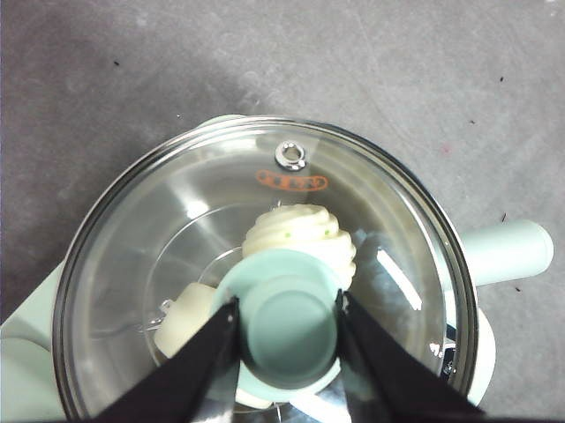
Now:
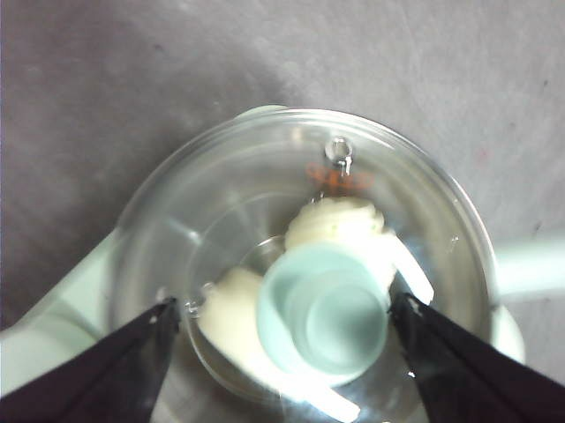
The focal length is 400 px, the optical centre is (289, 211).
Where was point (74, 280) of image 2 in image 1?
[39, 302]
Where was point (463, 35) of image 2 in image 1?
[418, 37]
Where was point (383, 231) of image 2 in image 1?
[338, 234]
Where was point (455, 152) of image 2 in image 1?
[418, 151]
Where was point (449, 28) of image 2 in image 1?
[405, 31]
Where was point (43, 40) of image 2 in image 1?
[0, 63]
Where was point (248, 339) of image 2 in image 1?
hidden
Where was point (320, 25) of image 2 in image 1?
[278, 35]
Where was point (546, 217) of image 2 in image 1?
[509, 209]
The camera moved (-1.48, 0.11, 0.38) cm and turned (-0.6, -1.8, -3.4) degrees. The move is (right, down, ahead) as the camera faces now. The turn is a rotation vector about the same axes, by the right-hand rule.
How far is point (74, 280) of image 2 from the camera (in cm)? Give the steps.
In image 1: (39, 302)
Lens distortion: small
Corrected for the turn = (39, 302) rotated by (0.6, 1.8, 3.4) degrees = (52, 282)
Parallax in x = 52 - 74 = -22 px
Pixels from centre = 52 - 289 = -237 px
Depth = (focal length × move right - pixels from centre × move ahead) / parallax = (400 × (-1.48) - (-237) × 0.38) / (-22) = (-592 - (-90.06)) / (-22) = -501.94 / (-22) = 22.8 cm
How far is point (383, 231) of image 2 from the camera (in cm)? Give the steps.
In image 1: (338, 234)
Lens distortion: small
Corrected for the turn = (338, 234) rotated by (0.6, 1.8, 3.4) degrees = (349, 233)
Parallax in x = 349 - 383 = -34 px
Pixels from centre = 349 - 289 = 60 px
Depth = (focal length × move right - pixels from centre × move ahead) / parallax = (400 × (-1.48) - 60 × 0.38) / (-34) = (-592 - 22.8) / (-34) = -614.8 / (-34) = 18.1 cm
